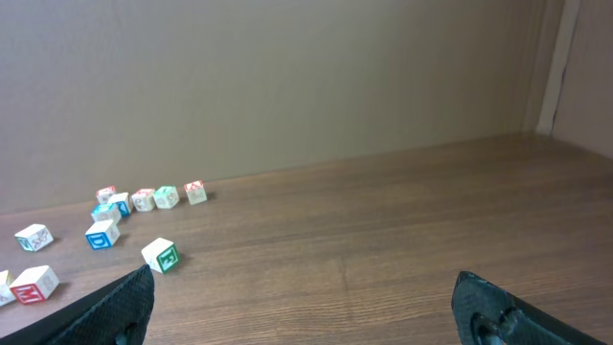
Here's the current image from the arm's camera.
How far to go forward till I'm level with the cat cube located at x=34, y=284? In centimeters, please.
20.5
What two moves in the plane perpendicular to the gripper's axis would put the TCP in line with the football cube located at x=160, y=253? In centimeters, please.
18.2 left, 18.4 down
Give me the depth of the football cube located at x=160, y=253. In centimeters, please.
38.9
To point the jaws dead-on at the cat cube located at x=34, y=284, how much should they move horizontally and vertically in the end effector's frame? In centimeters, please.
32.3 left, 20.5 down
